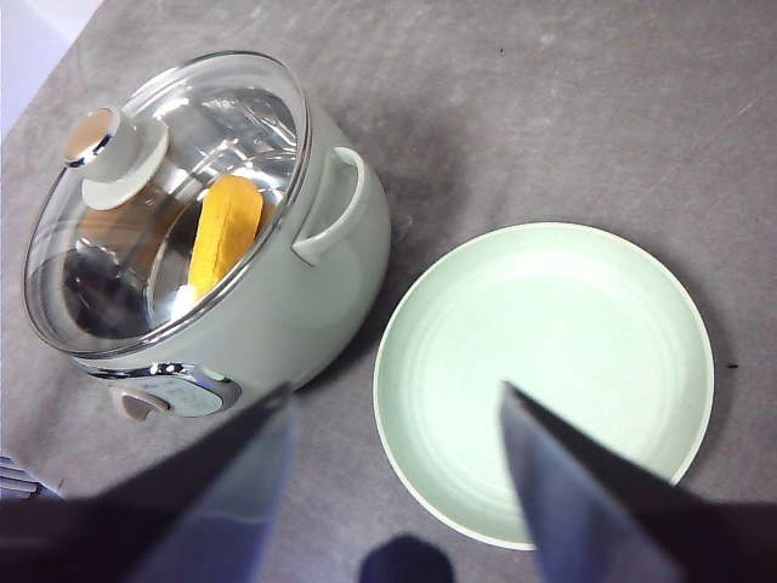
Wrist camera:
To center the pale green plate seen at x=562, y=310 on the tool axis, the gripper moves 4.2 in right and 2.7 in down.
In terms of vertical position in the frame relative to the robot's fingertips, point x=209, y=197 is further up.
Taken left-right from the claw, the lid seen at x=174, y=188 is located 7.4 in left.
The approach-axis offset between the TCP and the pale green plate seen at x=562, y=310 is 8.4 in.
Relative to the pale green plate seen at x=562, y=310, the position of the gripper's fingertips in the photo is lower.
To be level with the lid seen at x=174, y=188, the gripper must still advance 13.7 in.
